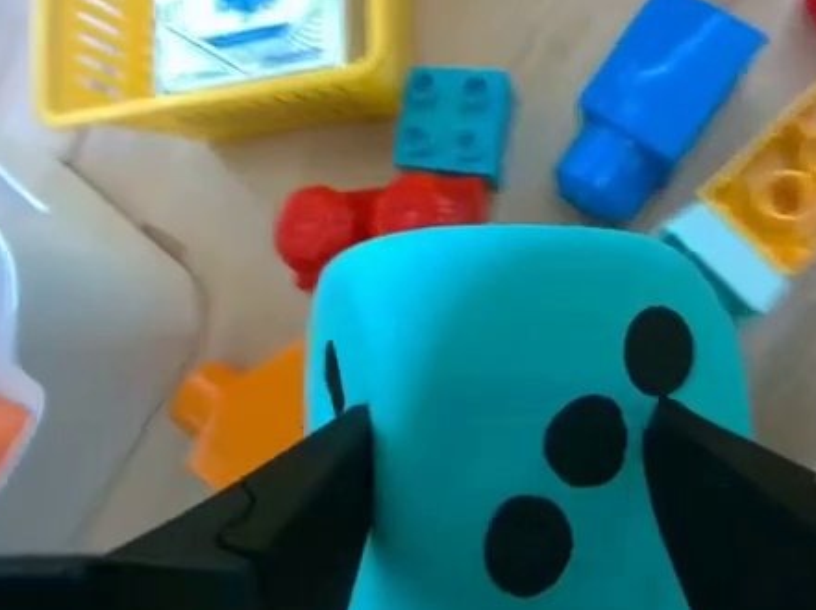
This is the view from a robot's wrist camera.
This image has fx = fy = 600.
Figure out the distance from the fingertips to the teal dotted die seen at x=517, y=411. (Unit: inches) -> That's about 0.7 in.
